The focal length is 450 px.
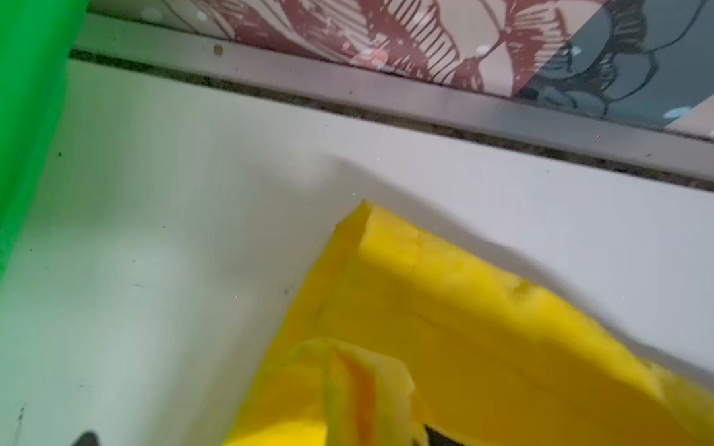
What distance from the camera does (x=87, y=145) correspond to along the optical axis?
18.1cm

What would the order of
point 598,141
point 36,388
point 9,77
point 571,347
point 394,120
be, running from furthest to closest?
point 598,141
point 394,120
point 571,347
point 36,388
point 9,77

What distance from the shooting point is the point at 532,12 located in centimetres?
23.1

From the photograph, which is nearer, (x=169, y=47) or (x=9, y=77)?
(x=9, y=77)

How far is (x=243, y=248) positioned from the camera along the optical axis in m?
0.195

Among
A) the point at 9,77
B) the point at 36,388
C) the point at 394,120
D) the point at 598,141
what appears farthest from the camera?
the point at 598,141

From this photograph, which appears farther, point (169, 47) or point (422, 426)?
point (169, 47)

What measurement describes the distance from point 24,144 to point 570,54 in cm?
25.2

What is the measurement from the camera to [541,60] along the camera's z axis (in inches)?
10.23

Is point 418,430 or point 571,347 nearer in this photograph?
point 418,430

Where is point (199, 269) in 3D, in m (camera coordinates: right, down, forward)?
(-0.068, 0.019, 0.187)

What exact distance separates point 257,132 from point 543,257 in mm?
143

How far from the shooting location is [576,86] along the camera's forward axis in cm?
27.7

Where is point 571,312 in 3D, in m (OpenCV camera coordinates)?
(0.080, 0.032, 0.209)

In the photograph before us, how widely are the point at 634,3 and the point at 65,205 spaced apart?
26.1cm

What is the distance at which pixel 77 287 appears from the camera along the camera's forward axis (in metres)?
0.168

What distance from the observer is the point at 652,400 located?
0.214m

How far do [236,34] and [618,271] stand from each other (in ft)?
0.709

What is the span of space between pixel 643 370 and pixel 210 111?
0.667 feet

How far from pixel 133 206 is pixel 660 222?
0.252 m

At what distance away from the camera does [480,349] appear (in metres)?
0.204

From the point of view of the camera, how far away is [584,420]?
0.689 ft

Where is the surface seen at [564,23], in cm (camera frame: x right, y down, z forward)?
(9.2, -8.8, 23.8)
